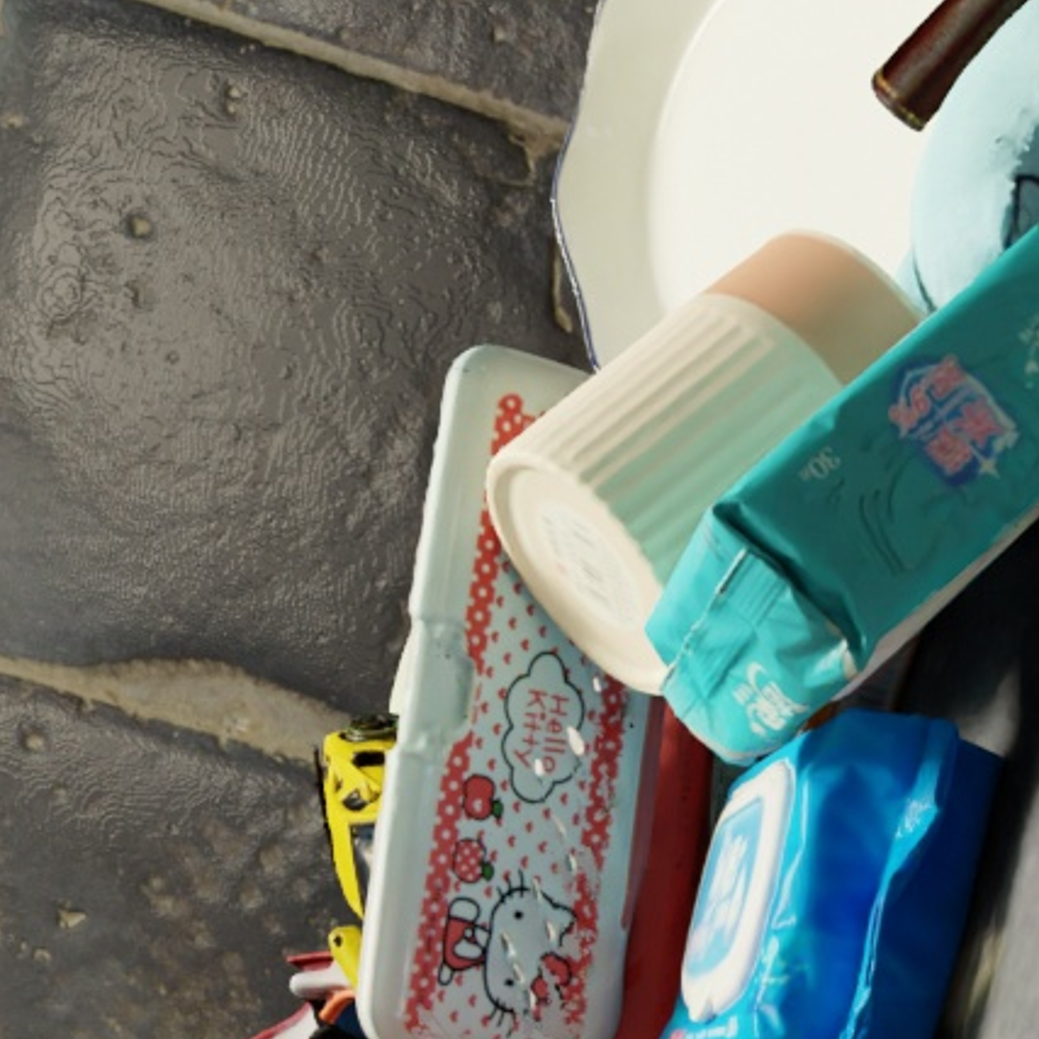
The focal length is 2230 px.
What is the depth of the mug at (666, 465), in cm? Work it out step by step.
Endpoints: (840, 240), (564, 633)
Physical span ≈ 13.0 cm
Apparent span = sqrt((840 - 564)^2 + (633 - 240)^2) = 480 px
Distance = focal length * physical span / apparent span = 2230 * 13.0 / 480 = 60.4 cm
